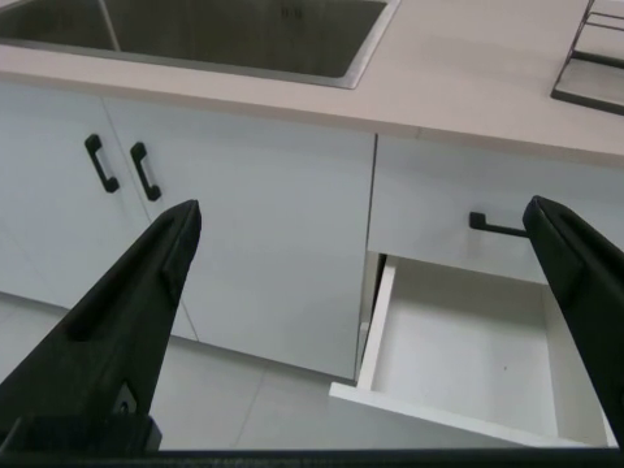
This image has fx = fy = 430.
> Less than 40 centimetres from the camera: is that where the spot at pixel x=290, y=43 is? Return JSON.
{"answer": false}
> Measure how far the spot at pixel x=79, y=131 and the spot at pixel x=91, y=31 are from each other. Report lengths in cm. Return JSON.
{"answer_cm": 44.4}
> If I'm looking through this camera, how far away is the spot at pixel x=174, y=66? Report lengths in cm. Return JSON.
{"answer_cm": 61.1}
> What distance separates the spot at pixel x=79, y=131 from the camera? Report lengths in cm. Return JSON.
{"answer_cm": 66.9}
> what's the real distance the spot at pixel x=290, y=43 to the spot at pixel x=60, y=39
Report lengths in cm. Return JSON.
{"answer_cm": 46.5}
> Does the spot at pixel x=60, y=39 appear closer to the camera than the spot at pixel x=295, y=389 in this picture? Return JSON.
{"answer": true}
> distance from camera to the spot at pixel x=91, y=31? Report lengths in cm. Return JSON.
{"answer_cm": 97.4}
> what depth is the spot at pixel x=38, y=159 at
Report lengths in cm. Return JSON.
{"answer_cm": 74.3}
